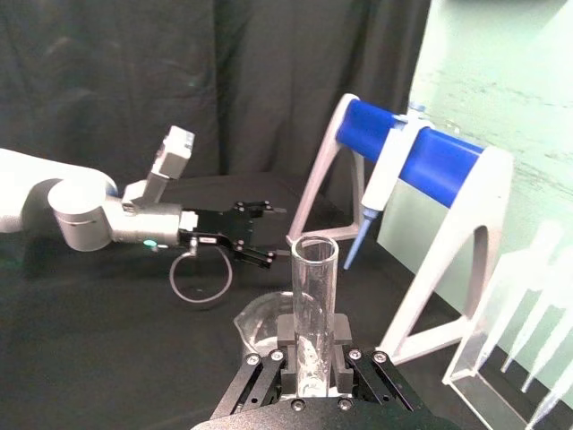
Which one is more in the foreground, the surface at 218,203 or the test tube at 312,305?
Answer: the test tube at 312,305
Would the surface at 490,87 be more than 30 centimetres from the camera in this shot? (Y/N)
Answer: Y
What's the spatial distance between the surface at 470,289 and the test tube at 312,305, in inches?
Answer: 16.4 inches
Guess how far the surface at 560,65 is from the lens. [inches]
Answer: 24.1 inches
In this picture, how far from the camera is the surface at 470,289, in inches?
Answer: 18.3 inches
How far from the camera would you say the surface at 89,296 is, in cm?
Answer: 49.8 centimetres
